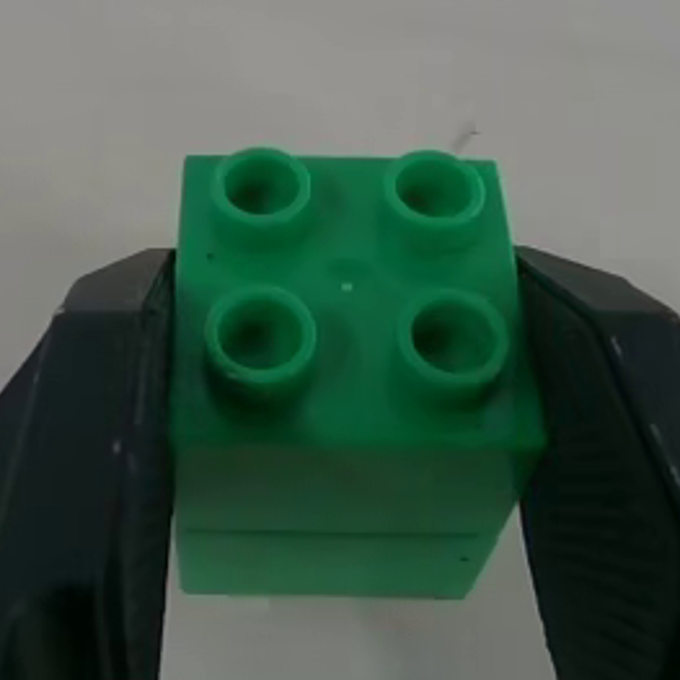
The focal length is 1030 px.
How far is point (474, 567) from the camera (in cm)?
9.6
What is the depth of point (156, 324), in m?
0.081
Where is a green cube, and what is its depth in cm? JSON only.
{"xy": [347, 350], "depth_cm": 8.6}
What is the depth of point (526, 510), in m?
0.086
